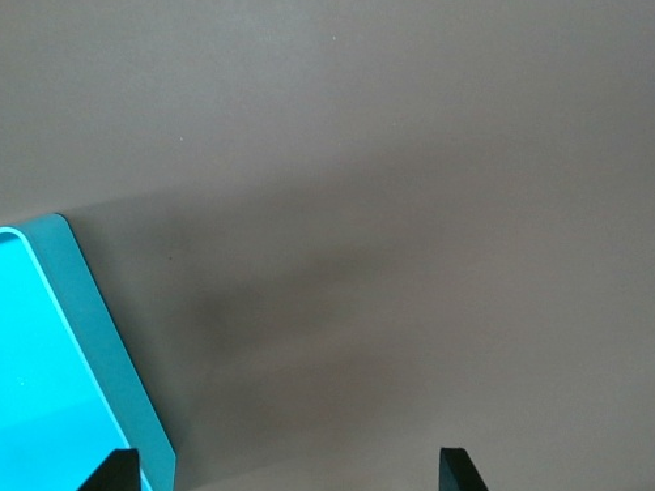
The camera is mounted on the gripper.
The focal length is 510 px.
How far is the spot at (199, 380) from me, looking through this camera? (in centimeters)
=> 54.1
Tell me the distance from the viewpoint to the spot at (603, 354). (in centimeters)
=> 59.6
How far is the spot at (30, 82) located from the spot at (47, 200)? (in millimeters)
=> 104
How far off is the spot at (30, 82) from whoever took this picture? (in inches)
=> 17.5
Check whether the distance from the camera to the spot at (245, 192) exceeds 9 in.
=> yes
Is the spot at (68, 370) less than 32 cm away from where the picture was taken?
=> no
